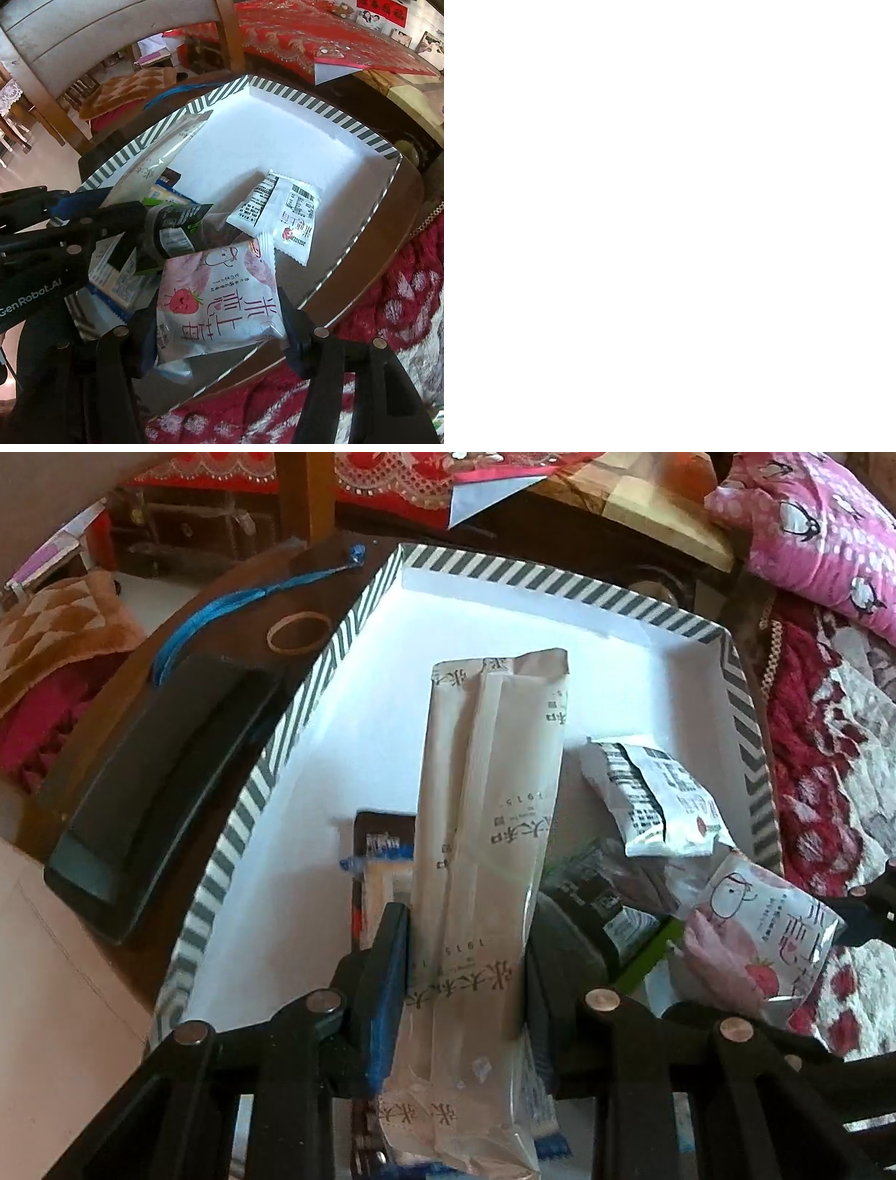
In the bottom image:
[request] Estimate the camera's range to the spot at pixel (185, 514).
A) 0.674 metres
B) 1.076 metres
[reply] A
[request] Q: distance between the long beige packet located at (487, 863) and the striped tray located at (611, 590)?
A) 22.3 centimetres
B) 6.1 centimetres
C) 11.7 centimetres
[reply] A
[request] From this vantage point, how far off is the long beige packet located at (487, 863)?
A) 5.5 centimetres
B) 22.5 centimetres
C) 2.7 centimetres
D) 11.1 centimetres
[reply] D
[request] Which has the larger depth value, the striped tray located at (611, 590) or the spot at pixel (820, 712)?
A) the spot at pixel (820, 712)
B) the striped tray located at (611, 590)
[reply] A
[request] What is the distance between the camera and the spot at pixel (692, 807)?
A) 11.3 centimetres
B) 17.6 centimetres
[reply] B
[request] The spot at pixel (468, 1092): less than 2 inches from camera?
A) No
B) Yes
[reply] A
